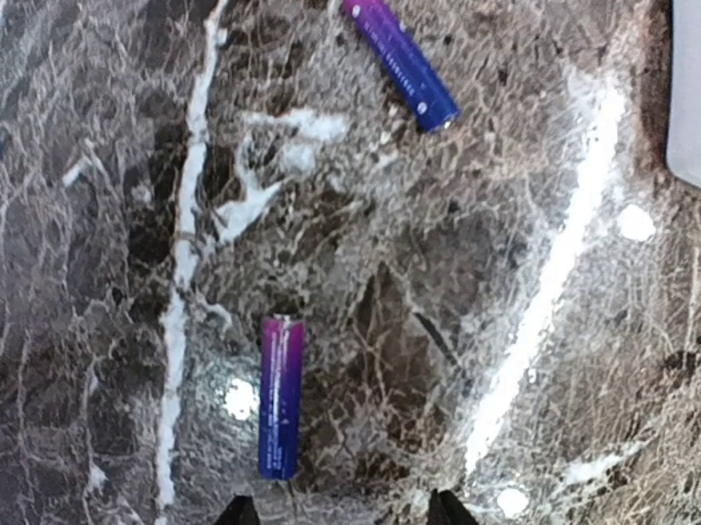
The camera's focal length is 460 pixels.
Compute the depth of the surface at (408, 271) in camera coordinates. The camera is 4.5 inches from the surface at (408, 271).
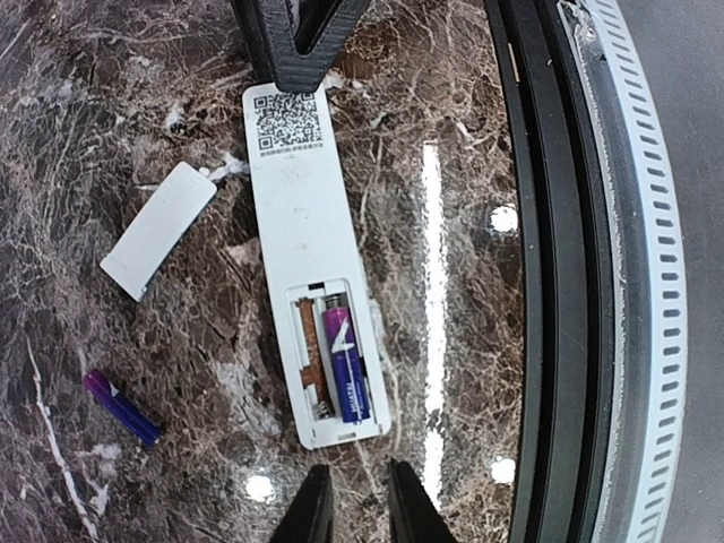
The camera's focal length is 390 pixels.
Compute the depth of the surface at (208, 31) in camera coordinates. The camera is 6.8 inches from the surface at (208, 31).
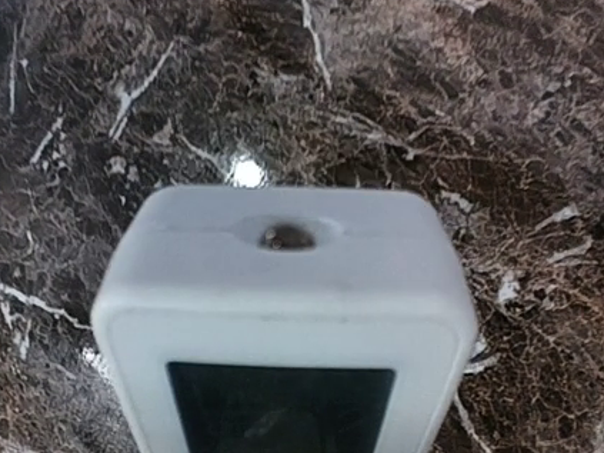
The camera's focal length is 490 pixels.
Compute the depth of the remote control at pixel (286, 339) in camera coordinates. The camera is 1.8 inches from the remote control at pixel (286, 339).
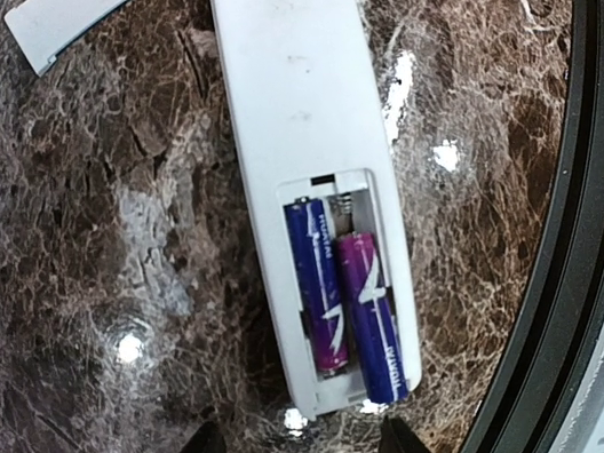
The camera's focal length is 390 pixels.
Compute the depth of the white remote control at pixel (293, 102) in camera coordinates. The camera is 3.4 inches from the white remote control at pixel (293, 102).
